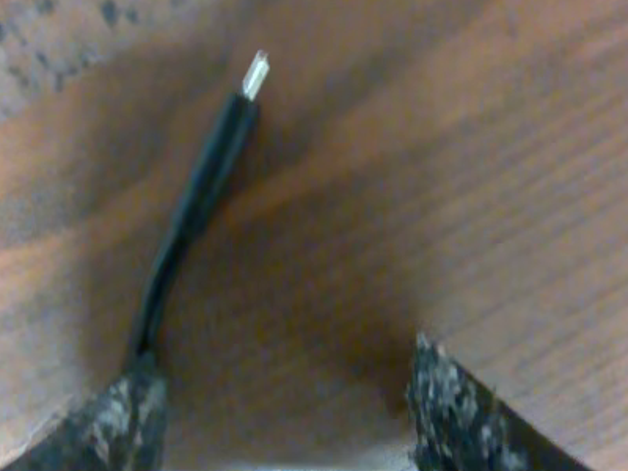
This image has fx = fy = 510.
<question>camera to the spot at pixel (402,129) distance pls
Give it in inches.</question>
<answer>4 in</answer>
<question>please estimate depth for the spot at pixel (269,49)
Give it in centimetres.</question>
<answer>10 cm</answer>
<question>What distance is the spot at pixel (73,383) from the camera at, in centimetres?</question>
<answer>10 cm</answer>
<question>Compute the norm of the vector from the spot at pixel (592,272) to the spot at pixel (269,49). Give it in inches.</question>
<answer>3 in</answer>
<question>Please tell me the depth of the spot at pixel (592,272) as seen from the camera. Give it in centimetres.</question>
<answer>10 cm</answer>
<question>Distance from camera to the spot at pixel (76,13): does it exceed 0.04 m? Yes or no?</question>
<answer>yes</answer>
